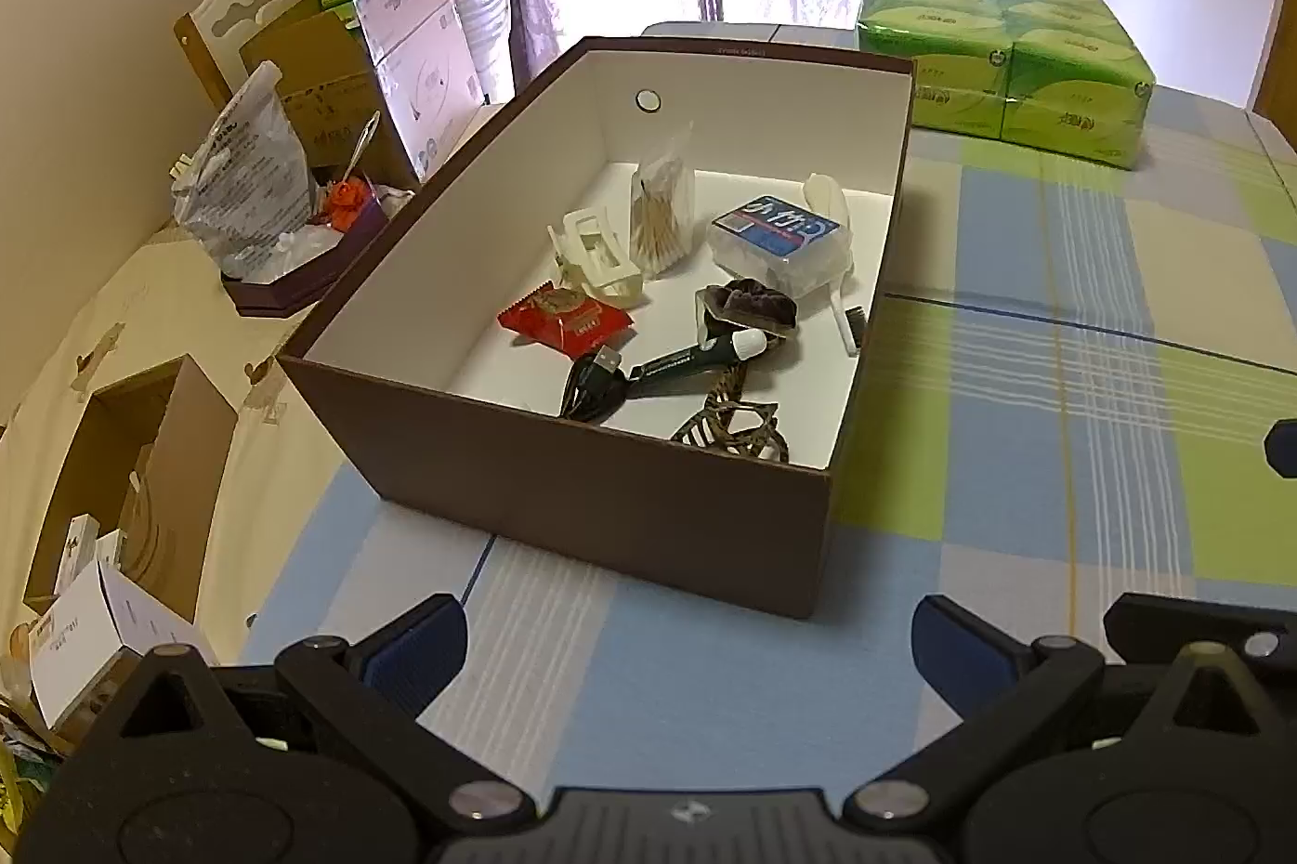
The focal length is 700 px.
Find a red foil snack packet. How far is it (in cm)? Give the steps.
Pixel: (567, 320)
Endpoints: (552, 348), (577, 291)
Apparent size = sqrt((577 - 552)**2 + (348 - 291)**2) = 62 px
True size ~ 3.8 cm
Distance = focal length * true size / apparent size = 700 * 3.8 / 62 = 42.9 cm
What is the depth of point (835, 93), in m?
0.440
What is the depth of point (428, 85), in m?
1.162
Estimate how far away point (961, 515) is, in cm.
33.7
